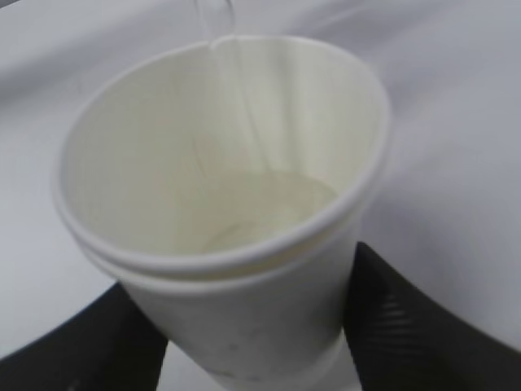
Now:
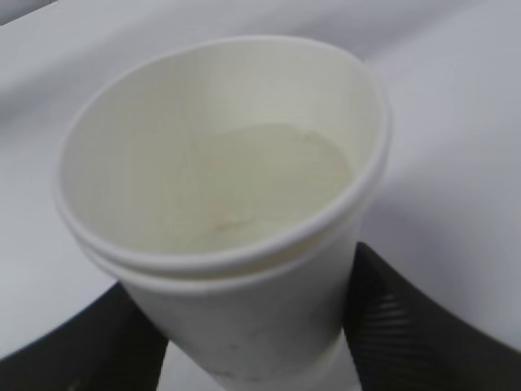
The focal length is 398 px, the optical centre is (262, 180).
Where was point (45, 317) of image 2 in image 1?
[75, 281]
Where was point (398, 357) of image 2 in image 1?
on the gripper
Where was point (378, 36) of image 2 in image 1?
[425, 19]
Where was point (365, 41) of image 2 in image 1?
[412, 24]
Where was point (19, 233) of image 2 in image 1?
[51, 198]
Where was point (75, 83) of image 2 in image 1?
[109, 53]
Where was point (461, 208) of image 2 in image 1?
[510, 202]
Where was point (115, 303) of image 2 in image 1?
on the gripper
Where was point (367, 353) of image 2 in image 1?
on the gripper
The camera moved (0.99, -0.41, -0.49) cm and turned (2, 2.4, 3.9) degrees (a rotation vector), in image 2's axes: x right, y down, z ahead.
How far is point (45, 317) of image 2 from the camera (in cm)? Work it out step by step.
Match in image 1: (75, 281)
Lens distortion: small
With the camera's turn undone = (75, 281) rotated by (-2, -2.4, -3.9) degrees = (60, 312)
Disparity in x = 60 - 45 = 15 px
Pixels from centre = 60 - 262 = -202 px
Depth = (focal length × move right - pixels from centre × move ahead) / disparity = (398 × 0.99 - (-202) × (-0.49)) / 15 = (394.02 - 98.98) / 15 = 295.04 / 15 = 19.7 cm
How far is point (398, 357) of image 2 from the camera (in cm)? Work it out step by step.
Match in image 1: it moves with the camera, so can't triangulate
Estimated depth ≈ 7.9 cm
